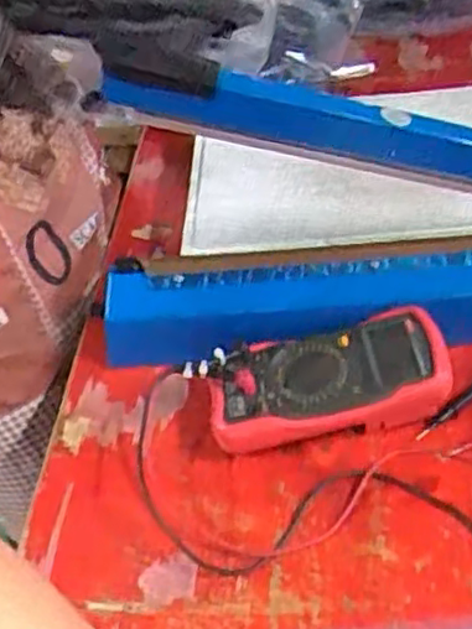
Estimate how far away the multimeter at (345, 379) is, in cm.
67.1
